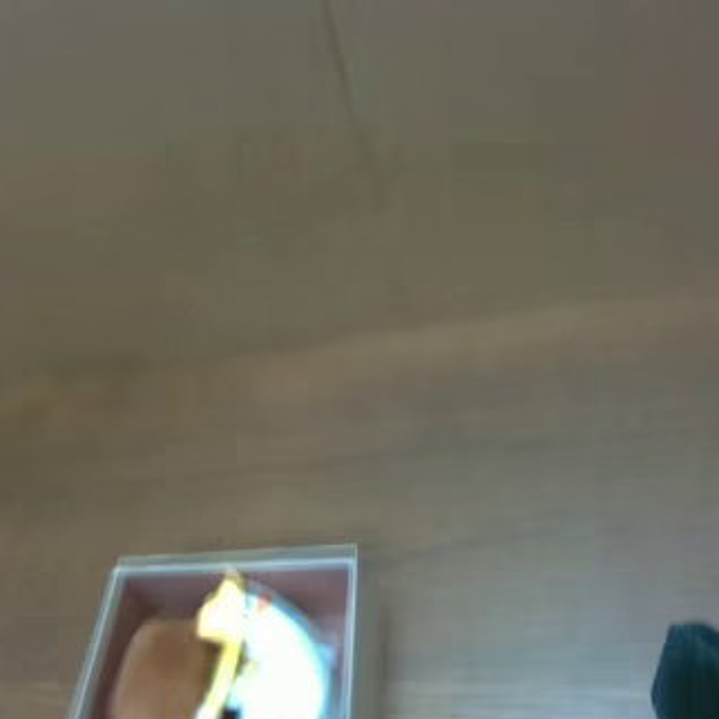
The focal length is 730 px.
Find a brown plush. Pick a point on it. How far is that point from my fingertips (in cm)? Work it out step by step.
Where the fingertips would meet: at (300, 665), depth ~ 9.5 cm
Brown plush: at (166, 668), depth ~ 50.3 cm
Forward = object depth - fingertip depth = 50.3 - 9.5 = 40.8 cm
Right of the fingertips ~ -9.4 cm
Down from the fingertips ~ 15.3 cm
Total distance = sqrt(forward**2 + right**2 + down**2) = sqrt(40.8**2 + (-9.4)**2 + 15.3**2) = 44.6 cm
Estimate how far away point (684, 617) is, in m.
0.499
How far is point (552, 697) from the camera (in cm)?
49.2
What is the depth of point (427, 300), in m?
0.732
